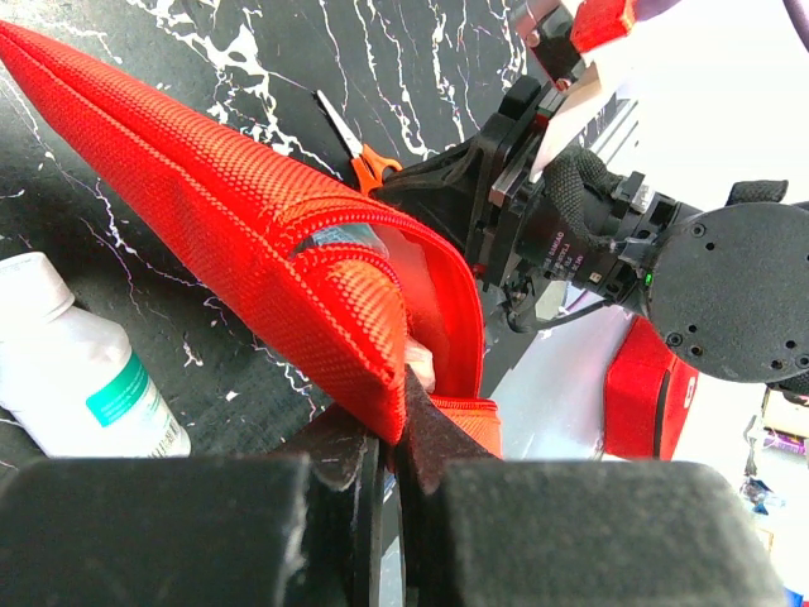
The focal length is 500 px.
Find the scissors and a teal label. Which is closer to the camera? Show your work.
Scissors: pixel (369, 165), depth ≈ 31.3 cm
Teal label: pixel (124, 391), depth ≈ 18.0 cm
Comparison: 18.0 < 31.3
Closer: teal label
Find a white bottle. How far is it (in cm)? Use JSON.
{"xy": [77, 386], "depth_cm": 16.8}
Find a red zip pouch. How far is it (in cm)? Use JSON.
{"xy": [234, 208], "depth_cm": 10.1}
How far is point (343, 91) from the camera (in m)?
0.288
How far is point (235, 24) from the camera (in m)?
0.232
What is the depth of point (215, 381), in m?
0.259
